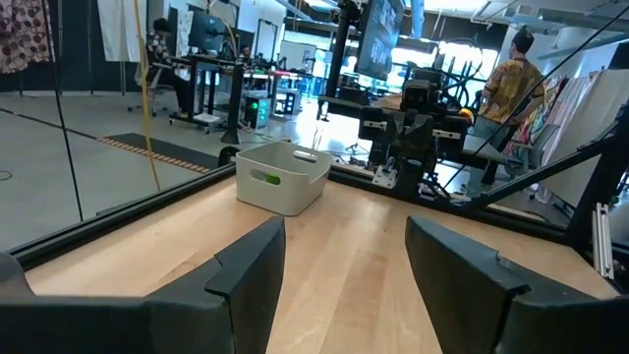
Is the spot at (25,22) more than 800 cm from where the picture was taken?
No.
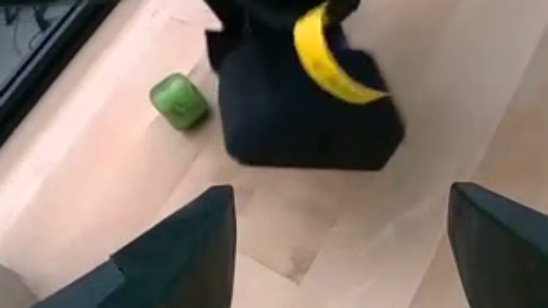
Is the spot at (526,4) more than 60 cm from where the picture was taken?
No.
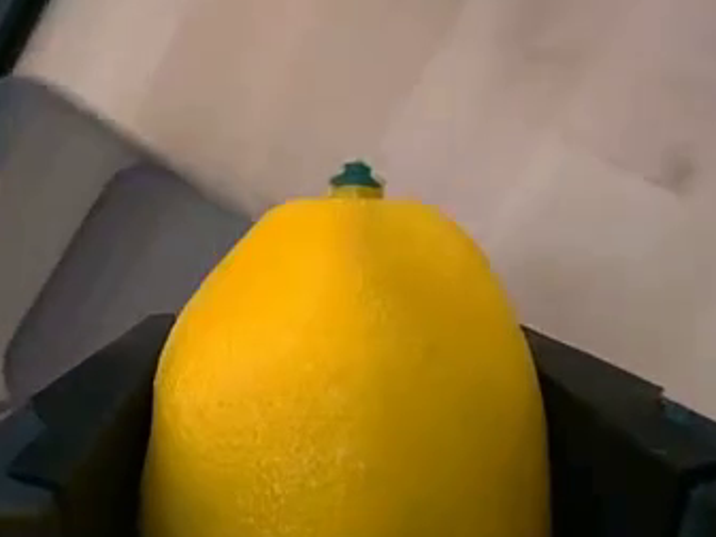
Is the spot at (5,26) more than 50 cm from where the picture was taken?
No.
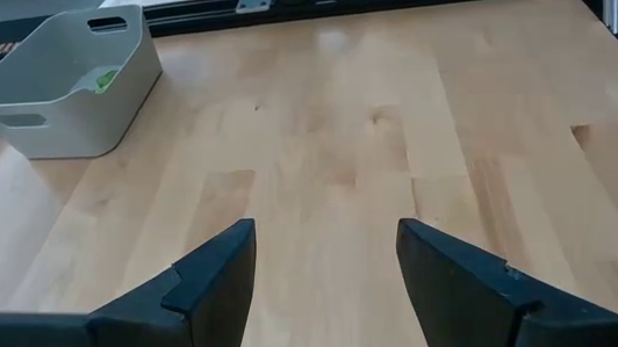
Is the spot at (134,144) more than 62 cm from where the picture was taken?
No.
